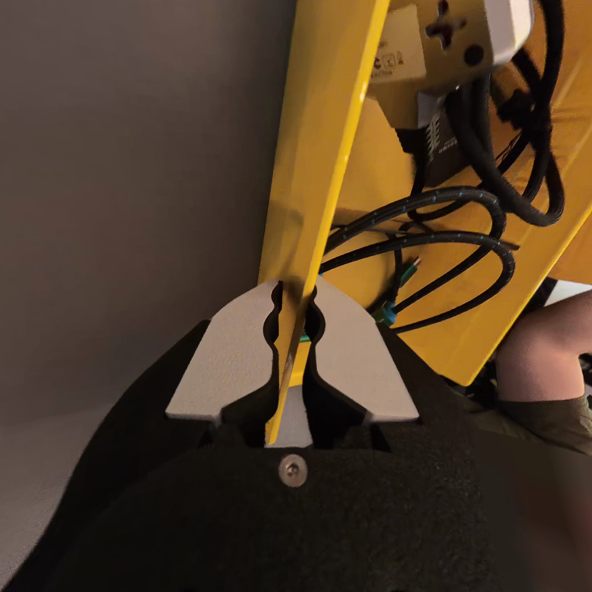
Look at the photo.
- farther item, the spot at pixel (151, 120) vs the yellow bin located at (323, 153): the spot at pixel (151, 120)
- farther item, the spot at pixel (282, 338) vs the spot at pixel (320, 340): the spot at pixel (282, 338)
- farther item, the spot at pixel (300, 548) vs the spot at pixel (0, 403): the spot at pixel (0, 403)
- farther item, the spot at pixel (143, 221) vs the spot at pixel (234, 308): the spot at pixel (143, 221)
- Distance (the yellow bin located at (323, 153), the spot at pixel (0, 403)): 26.9 centimetres
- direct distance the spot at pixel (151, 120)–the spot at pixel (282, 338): 14.1 centimetres
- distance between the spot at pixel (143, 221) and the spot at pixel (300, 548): 17.7 centimetres
